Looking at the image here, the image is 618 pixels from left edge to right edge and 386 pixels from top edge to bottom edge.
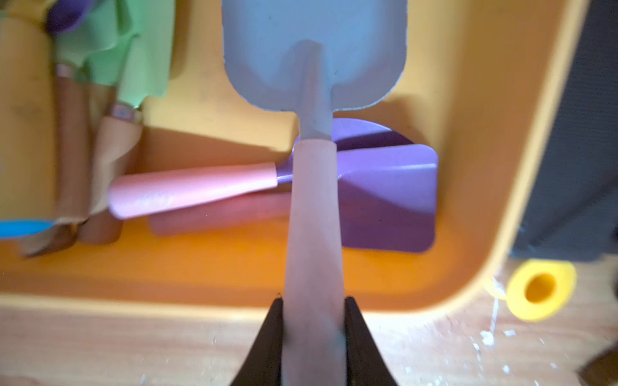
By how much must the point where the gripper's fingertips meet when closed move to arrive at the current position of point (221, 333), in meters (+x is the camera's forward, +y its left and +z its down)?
(0.112, 0.087, 0.081)

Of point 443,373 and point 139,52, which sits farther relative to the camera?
point 443,373

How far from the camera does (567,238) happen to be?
0.122 m

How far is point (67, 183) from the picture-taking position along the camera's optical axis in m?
0.126

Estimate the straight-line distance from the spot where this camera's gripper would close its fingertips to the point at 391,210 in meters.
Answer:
0.087

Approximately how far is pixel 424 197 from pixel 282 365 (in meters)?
0.128

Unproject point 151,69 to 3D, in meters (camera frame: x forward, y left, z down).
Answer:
(0.139, 0.104, -0.070)

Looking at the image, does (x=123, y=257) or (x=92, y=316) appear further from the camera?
(x=92, y=316)

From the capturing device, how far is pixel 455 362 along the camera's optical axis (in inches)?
8.74

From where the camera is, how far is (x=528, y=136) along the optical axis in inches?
4.18

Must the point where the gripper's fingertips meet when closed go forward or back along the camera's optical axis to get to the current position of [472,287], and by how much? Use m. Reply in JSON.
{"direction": "forward", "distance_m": 0.023}

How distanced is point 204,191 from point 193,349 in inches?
6.58

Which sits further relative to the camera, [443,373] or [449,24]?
[443,373]

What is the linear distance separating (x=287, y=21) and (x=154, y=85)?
0.096m

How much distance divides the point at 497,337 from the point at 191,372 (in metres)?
0.309

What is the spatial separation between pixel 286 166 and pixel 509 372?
0.307m

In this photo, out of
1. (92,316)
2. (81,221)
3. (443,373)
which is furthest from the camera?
(443,373)

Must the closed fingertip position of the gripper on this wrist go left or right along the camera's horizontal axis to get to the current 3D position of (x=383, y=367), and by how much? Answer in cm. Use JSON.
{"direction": "right", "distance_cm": 1.7}

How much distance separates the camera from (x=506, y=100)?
116 millimetres

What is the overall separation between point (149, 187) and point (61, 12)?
0.332ft

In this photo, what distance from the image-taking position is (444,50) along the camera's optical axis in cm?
14.5

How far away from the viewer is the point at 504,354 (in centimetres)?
22.2

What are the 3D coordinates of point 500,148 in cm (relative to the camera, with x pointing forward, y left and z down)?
(11.9, -10.4, -2.0)

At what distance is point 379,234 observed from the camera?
0.512 feet

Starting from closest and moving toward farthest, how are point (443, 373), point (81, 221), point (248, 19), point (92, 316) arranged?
point (248, 19) < point (81, 221) < point (92, 316) < point (443, 373)

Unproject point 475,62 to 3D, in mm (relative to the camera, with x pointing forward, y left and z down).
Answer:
(132, -100, -71)

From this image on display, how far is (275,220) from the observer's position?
16.5 cm
